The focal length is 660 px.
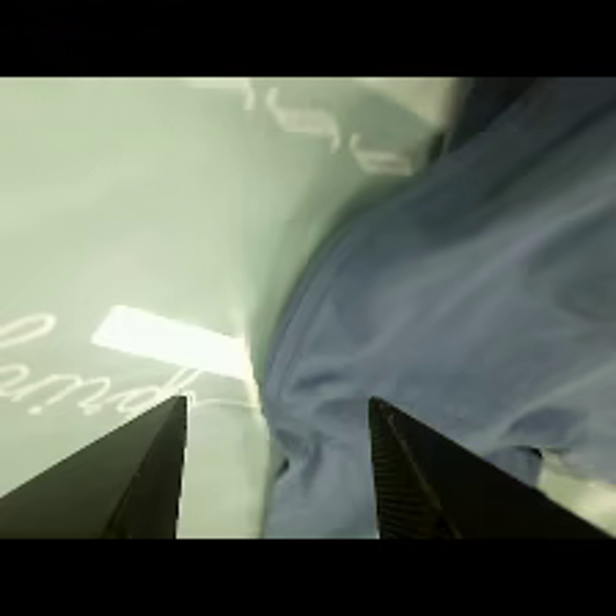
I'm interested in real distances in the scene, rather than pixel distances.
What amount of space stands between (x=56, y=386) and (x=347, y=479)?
0.17 metres

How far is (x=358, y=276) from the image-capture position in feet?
0.86

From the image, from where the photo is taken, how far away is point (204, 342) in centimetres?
25.3

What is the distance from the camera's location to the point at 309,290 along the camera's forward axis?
256 mm

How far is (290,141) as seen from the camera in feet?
0.70

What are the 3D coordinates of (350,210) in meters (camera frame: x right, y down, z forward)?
(0.023, -0.039, 0.241)

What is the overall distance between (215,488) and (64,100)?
0.650 feet

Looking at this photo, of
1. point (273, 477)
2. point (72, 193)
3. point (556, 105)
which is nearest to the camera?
point (72, 193)

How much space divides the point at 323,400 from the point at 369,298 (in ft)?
0.19

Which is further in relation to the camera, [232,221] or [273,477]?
[273,477]

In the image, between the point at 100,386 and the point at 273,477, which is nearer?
the point at 100,386

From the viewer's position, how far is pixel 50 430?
0.25 m

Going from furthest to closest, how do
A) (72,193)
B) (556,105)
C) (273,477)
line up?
(273,477) → (556,105) → (72,193)

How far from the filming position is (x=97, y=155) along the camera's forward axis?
19.1 cm

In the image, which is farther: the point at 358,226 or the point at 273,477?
the point at 273,477

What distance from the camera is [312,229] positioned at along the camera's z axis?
9.40 inches

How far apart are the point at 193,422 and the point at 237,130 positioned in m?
0.13

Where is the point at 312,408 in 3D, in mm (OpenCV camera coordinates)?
(11, 41, 301)

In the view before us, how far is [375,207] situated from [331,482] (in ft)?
0.54

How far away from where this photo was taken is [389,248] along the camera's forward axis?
10.31 inches

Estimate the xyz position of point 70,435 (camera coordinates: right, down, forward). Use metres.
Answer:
(-0.085, 0.046, 0.258)

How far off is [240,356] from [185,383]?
24 mm

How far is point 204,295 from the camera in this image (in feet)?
0.78
